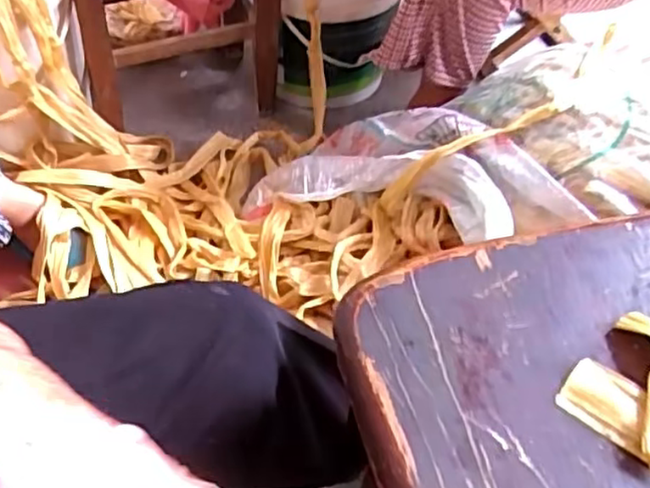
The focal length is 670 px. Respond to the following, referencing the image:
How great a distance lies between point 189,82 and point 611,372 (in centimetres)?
94.3

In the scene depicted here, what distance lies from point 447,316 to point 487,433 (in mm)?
73

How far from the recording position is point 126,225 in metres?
0.944

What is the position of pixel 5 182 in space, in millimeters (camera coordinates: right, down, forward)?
(-429, -81, 825)

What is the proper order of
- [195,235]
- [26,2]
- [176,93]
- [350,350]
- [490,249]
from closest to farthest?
[350,350] < [490,249] < [26,2] < [195,235] < [176,93]

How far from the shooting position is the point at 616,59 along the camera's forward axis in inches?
36.44

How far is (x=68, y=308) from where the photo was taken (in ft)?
1.294

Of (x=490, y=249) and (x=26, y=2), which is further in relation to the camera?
(x=26, y=2)

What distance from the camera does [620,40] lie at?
0.945 metres

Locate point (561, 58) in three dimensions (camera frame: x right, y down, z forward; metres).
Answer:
(0.293, -0.246, 0.937)

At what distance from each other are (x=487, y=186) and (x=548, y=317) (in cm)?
40.8

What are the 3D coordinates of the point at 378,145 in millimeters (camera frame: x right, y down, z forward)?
(63, -138, 944)

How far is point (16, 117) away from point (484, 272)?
701mm

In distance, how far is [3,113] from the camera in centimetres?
83.4

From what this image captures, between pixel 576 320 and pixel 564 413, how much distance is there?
0.066 m

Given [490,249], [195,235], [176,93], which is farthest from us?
[176,93]

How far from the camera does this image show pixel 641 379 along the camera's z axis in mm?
424

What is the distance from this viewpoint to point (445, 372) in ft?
1.370

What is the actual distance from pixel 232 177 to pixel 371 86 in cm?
29.0

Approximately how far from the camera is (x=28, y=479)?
23.0 centimetres

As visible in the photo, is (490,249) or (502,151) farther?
(502,151)

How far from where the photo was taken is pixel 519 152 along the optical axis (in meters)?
0.836

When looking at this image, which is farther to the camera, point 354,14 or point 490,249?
point 354,14
